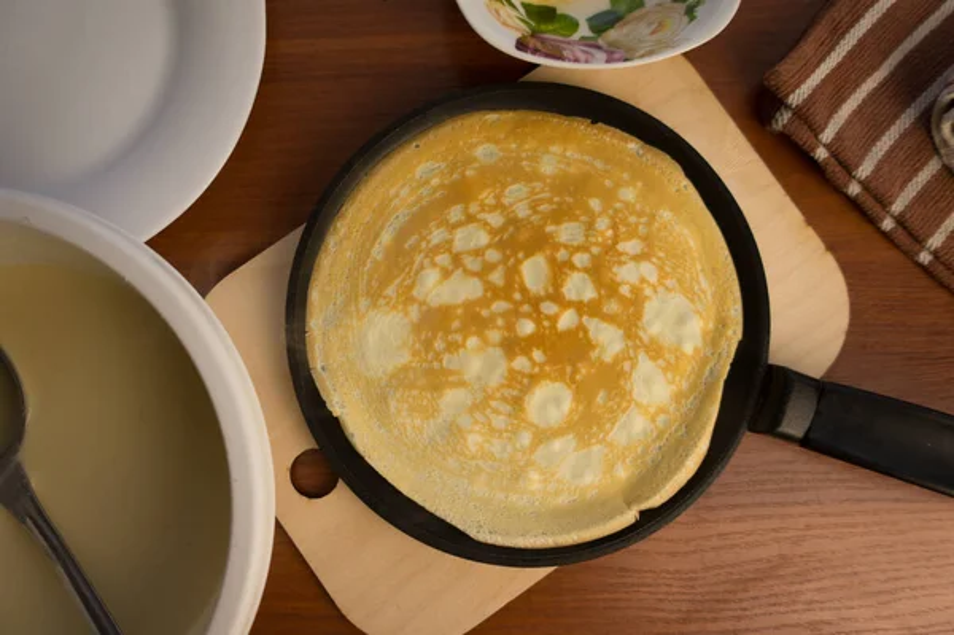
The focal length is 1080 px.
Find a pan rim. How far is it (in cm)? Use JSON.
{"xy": [735, 379], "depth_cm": 49.5}
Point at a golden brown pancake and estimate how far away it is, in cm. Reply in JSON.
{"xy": [527, 325], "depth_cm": 48.1}
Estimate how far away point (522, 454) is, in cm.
49.1
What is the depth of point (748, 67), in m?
0.509
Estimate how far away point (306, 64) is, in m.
0.506
